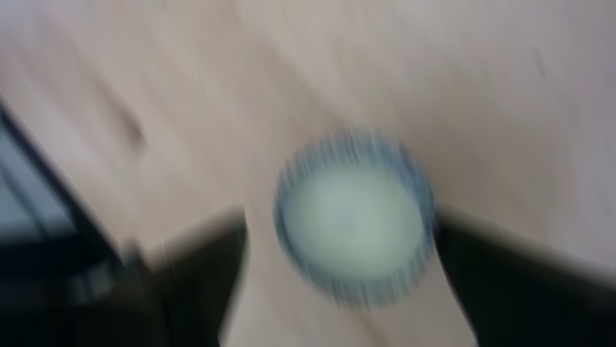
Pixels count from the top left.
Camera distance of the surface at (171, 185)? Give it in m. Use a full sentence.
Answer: The surface at (171, 185) appears at a camera distance of 0.19 meters.
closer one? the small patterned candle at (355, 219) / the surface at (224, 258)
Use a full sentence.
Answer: Comparing the small patterned candle at (355, 219) and the surface at (224, 258), the smaller distance from the camera belongs to the surface at (224, 258).
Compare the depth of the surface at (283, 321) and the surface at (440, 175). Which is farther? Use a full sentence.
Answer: Of the surface at (283, 321) and the surface at (440, 175), the one with the larger depth is the surface at (283, 321).
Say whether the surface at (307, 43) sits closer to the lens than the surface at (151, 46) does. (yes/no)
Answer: yes
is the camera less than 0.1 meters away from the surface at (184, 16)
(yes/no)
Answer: no
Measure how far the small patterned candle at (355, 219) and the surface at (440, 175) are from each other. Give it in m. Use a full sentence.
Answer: The distance separating the small patterned candle at (355, 219) and the surface at (440, 175) is roughly 0.04 meters.
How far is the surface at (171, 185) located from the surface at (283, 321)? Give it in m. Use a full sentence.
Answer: A string stretched from the surface at (171, 185) to the surface at (283, 321) would measure 0.11 meters.
